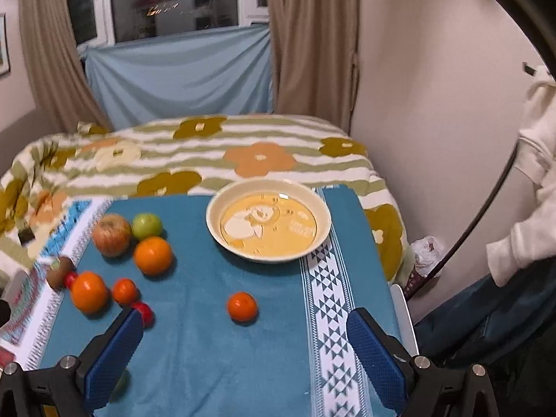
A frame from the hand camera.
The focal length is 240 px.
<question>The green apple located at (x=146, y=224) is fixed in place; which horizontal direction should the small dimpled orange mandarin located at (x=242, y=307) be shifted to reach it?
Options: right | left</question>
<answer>left</answer>
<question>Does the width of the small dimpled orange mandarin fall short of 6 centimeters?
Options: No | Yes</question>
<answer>Yes</answer>
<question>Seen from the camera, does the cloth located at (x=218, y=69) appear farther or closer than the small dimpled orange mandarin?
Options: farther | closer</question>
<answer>farther</answer>
